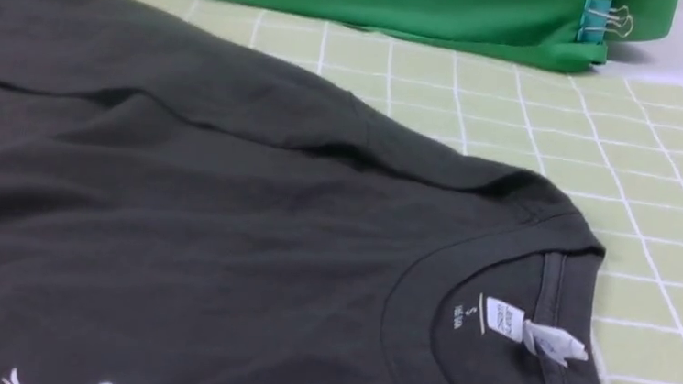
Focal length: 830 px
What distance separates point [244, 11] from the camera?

Roughly 0.629 m.

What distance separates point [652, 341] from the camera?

Roughly 0.377 m.

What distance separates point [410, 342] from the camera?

Roughly 0.352 m.

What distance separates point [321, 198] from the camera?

Roughly 0.437 m.

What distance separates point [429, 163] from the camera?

Roughly 0.481 m.

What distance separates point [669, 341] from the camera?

Roughly 0.379 m.

